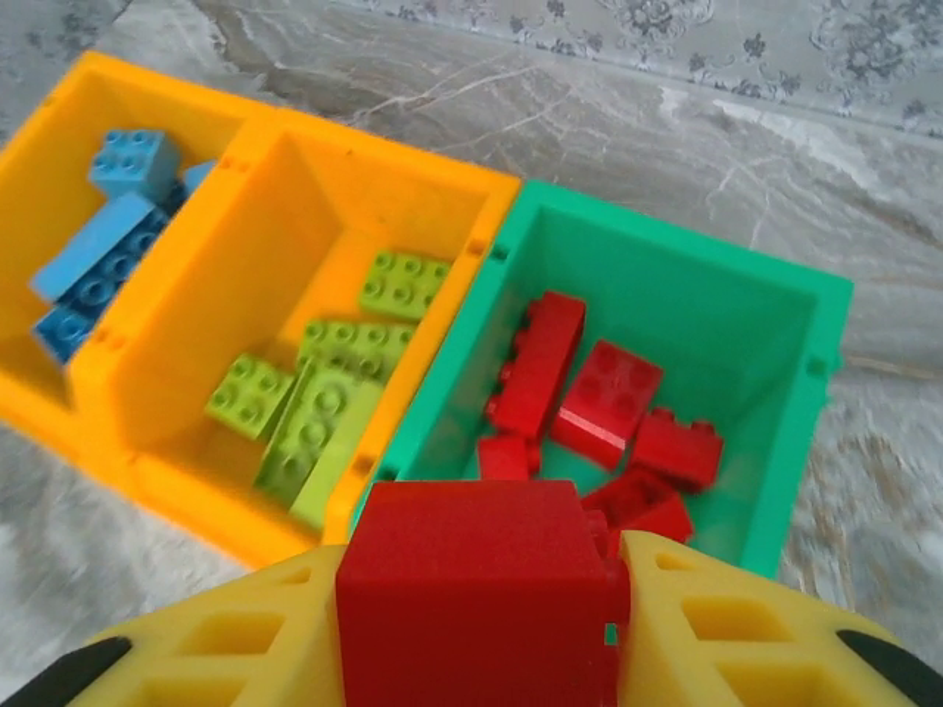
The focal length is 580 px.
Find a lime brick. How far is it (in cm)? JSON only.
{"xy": [401, 286], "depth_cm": 28.6}
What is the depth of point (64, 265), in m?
0.266
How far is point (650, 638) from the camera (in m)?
0.062
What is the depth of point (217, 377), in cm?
26.8
